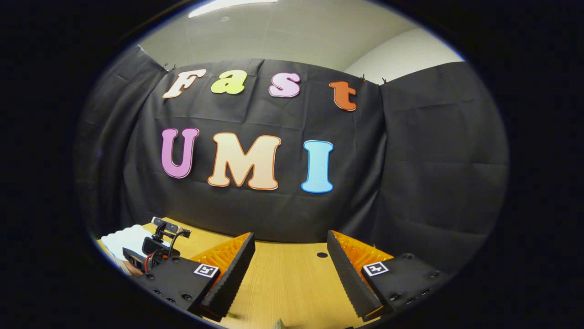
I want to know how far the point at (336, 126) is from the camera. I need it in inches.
Around 31 inches.
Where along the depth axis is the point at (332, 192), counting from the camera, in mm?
749 millimeters from the camera.
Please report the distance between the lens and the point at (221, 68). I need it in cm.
The camera is 71 centimeters from the point at (221, 68).
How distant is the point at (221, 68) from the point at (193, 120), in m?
Around 0.50 meters, point to point.
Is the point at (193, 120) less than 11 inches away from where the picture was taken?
nope
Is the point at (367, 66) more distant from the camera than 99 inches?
nope
